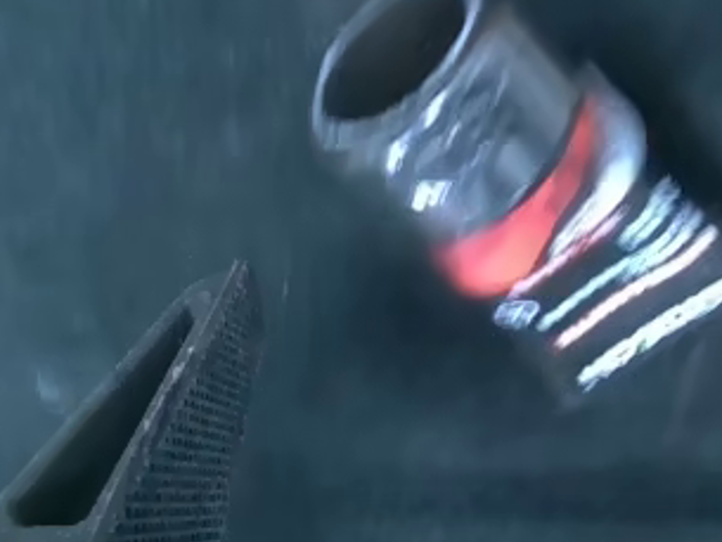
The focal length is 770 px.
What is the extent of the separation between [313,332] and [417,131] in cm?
9.7

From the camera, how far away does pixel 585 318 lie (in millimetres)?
173

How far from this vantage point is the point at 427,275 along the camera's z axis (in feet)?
0.660

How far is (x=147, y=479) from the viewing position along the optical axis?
85 millimetres

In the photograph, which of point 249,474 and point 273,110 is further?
point 249,474

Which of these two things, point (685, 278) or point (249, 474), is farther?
point (249, 474)

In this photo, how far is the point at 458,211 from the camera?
0.137 m

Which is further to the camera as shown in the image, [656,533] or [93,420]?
[656,533]

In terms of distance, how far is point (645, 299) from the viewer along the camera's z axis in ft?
0.571

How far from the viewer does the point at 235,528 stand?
25.9 centimetres

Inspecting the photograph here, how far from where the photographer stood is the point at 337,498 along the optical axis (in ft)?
0.817

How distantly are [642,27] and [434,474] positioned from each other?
0.147 metres

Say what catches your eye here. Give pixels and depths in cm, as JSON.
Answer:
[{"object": "tube", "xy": [519, 188], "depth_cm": 13.6}]

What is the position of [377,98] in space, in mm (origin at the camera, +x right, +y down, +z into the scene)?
(4, -31, 141)

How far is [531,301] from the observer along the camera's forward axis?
0.530ft

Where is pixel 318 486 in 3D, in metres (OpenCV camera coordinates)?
(-0.013, 0.069, 0.246)

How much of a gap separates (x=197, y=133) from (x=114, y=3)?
0.031 m

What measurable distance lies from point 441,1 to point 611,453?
15.6cm
